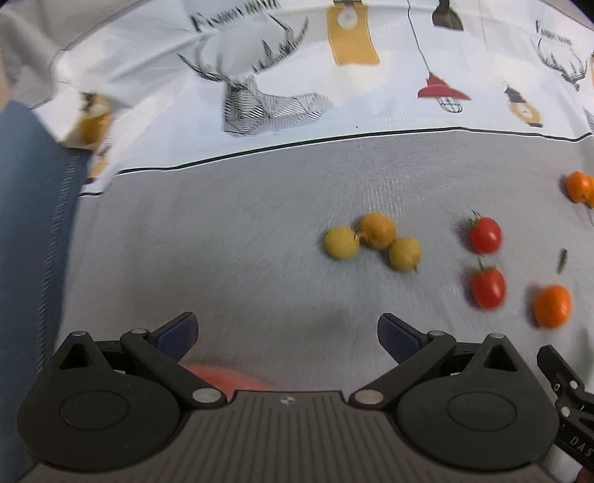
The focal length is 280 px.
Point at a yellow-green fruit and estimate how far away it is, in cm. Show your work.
Pixel: (341, 242)
Edge pixels: (324, 242), (359, 242)
Size in the image = 359 − 324 = 35 px
Physical size ≈ 2.7 cm
Depth = focal length × physical size ÷ size in the image = 280 × 2.7 ÷ 35 = 21.6 cm
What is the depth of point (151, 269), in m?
0.231
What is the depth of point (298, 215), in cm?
23.7
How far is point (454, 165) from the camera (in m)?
0.234
